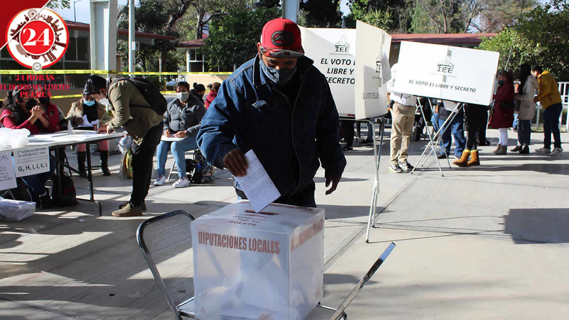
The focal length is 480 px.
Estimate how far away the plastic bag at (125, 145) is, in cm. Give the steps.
Opposite edges: (124, 135), (124, 153)
True size ≈ 30.0 cm
Size in pixels = 153 − 135 = 18 px
Depth = focal length × true size ÷ size in pixels = 480 × 30.0 ÷ 18 = 800.0 cm
